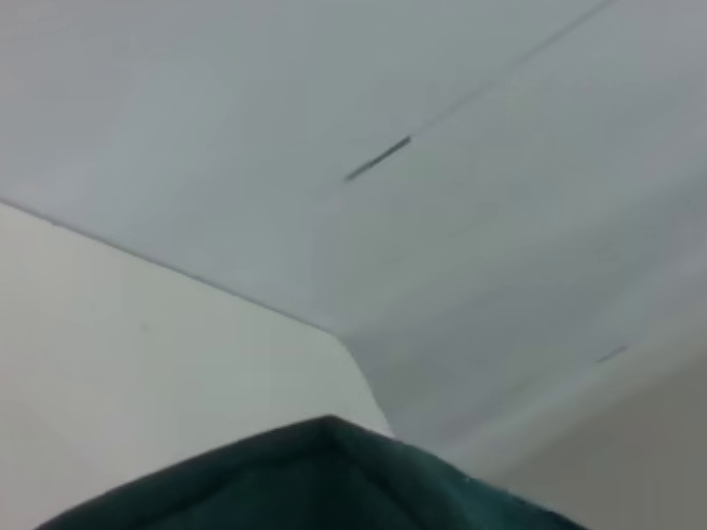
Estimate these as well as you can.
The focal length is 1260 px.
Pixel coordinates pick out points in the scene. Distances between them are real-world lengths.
The spot at pixel (691, 77) lies at a distance from the spot at pixel (528, 65) of about 16.2 cm.
The range from the camera to the spot at pixel (69, 139) is 52.4 cm.
The spot at pixel (528, 65) is at a depth of 64.9 cm.
When the spot at pixel (660, 321) and the spot at pixel (691, 77) are compared by distance to the camera, the closer is the spot at pixel (691, 77).
